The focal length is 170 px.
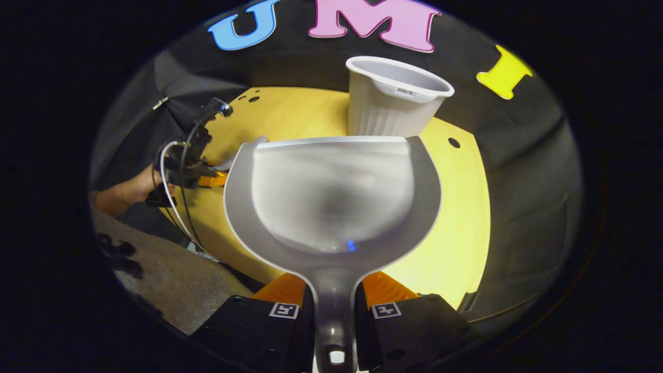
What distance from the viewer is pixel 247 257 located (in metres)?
0.30

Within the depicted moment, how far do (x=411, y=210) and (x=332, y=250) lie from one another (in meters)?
0.09

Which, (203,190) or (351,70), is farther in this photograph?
(203,190)

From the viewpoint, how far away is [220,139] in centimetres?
46.9

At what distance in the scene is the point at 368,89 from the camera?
0.23m

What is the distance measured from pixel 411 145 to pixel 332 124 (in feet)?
1.20

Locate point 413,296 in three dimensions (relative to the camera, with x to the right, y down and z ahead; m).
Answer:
(0.050, 0.074, 0.073)

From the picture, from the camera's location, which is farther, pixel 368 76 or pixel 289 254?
pixel 368 76

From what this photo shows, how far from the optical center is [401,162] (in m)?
0.16

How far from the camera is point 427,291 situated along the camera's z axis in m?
0.25

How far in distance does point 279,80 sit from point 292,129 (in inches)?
15.67

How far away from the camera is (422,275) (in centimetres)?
26.8

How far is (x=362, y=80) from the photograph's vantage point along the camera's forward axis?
227mm

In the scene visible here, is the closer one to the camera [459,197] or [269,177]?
[269,177]

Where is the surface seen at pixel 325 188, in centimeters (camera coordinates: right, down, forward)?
(-0.7, -0.2, 16.2)

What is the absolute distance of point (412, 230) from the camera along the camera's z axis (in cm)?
12.7

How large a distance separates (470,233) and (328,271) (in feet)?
1.32

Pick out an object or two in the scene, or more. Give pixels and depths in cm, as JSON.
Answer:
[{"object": "dustpan", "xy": [331, 197], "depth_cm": 16.0}, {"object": "bin", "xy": [393, 98], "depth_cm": 21.8}]
